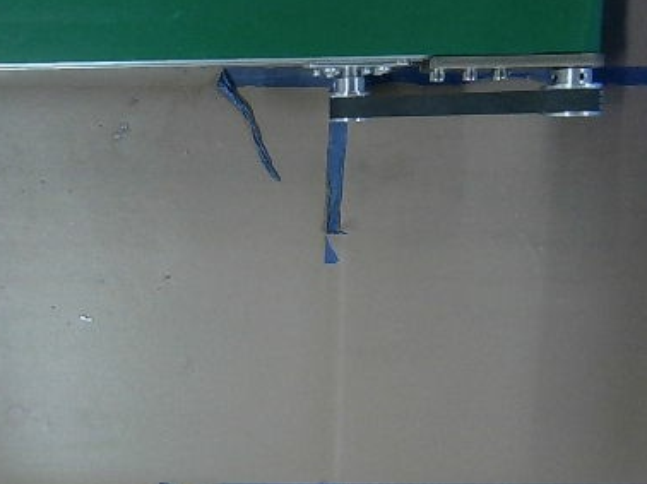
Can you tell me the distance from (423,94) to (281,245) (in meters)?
0.117

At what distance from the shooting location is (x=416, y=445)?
472 millimetres

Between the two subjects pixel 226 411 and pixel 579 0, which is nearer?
pixel 579 0

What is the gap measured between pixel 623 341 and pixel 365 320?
0.491 feet

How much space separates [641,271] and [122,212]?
11.61 inches

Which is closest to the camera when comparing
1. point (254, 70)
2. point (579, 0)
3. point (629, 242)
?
point (579, 0)

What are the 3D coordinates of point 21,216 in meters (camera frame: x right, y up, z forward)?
(-0.170, 0.015, 0.438)

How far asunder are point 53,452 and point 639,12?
0.410 m

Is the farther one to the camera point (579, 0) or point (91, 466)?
point (91, 466)

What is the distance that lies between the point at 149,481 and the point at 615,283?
0.966 feet

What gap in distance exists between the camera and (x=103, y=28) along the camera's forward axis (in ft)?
1.176

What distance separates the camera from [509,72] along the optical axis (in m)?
0.378

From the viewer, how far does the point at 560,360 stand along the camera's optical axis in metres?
0.471

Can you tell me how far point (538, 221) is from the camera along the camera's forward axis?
459 millimetres

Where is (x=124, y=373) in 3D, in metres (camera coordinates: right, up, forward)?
(-0.116, -0.077, 0.454)

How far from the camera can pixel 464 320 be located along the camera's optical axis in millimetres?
464

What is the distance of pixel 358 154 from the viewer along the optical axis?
446mm

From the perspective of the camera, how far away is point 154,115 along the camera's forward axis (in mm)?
436

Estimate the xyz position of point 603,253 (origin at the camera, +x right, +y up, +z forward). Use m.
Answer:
(0.157, -0.007, 0.464)

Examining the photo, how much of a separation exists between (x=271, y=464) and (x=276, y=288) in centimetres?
10.7

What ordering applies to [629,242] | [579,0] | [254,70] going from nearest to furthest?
[579,0], [254,70], [629,242]

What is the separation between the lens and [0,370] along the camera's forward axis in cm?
44.8

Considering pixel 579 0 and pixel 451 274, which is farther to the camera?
pixel 451 274
